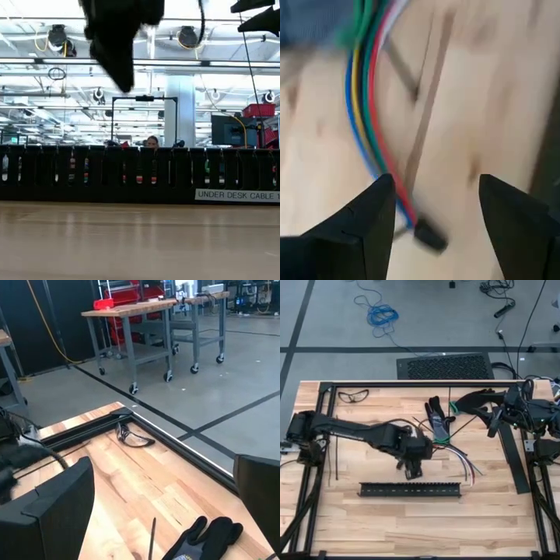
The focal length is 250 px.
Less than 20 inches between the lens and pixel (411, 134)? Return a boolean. true
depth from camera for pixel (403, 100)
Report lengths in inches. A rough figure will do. The camera is 9 inches from pixel (403, 100).
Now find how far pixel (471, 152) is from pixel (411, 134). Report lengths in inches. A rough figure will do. They're about 2 inches apart.
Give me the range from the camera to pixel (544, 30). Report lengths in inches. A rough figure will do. That's 9 inches.
